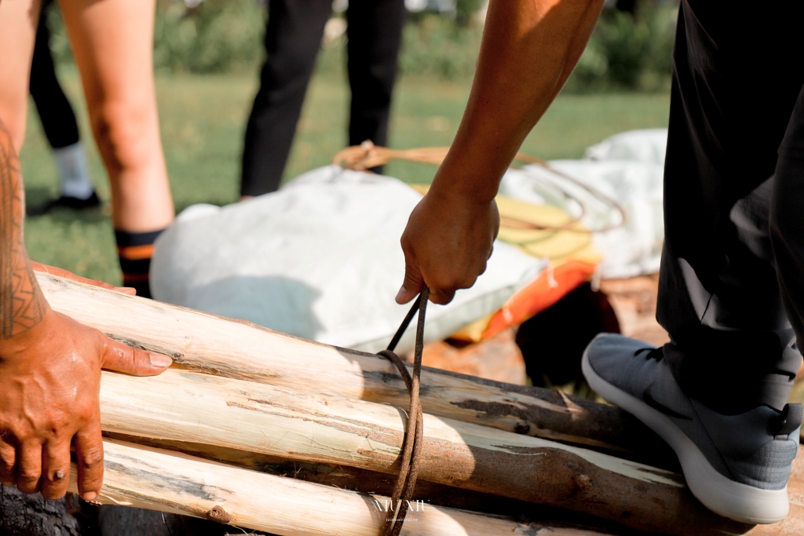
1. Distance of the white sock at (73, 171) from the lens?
Roughly 2.78 metres.
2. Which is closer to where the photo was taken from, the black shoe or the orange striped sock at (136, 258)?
Going with the orange striped sock.
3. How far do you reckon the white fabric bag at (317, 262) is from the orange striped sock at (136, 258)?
They're about 0.36 metres apart.
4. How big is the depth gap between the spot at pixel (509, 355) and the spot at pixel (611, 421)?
Looks like 0.34 metres.
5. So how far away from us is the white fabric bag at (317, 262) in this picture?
Its depth is about 1.78 metres.
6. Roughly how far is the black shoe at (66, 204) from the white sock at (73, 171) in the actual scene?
I'd say 0.09 metres.
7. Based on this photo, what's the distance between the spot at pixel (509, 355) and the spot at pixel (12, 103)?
0.93 metres
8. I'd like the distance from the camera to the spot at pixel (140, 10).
I'd say 1.77 metres.
